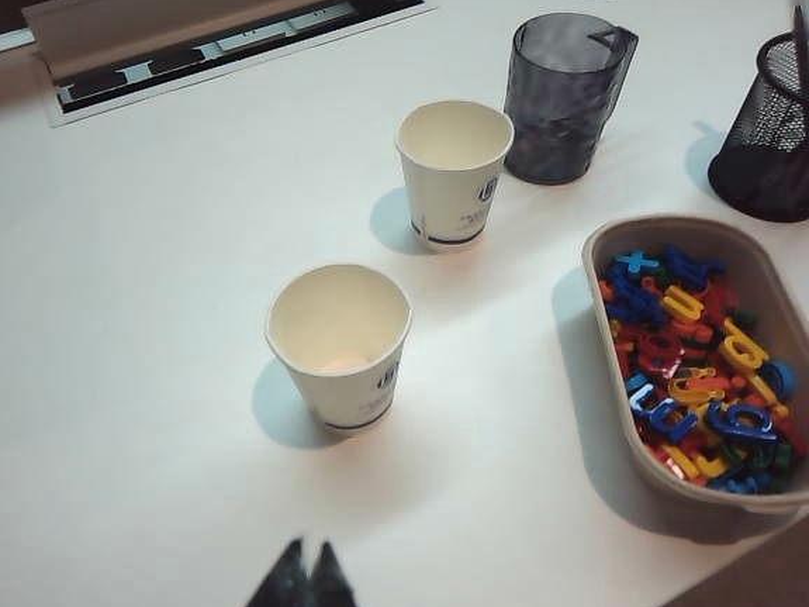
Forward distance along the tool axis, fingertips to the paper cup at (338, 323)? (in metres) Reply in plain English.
About 0.259 metres along the axis.

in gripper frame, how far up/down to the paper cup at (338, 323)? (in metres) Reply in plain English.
Go 0.108 metres down.

